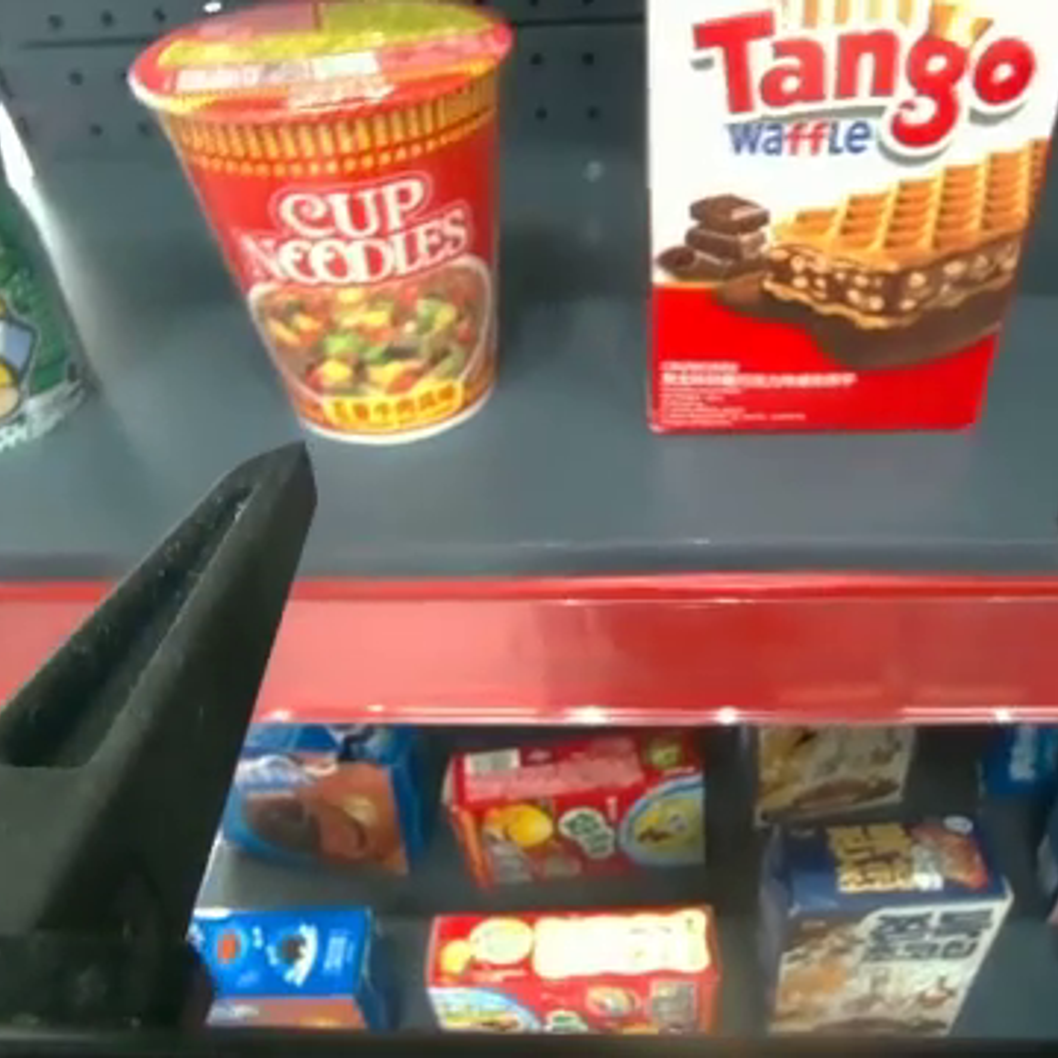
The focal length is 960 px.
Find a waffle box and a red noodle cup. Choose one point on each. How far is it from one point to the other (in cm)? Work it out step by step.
Waffle box: pixel (850, 113), depth ≈ 22.3 cm
Red noodle cup: pixel (321, 101), depth ≈ 21.7 cm
Offset across the image ≈ 12.2 cm
Depth offset = 22.3 − 21.7 = 0.6 cm
Straight-line distance = √(offset across the image² + depth offset²) = √(12.2² + 0.6²) = 12.2 cm
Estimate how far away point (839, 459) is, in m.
0.28
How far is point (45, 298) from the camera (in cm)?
29.5
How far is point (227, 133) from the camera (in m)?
0.22
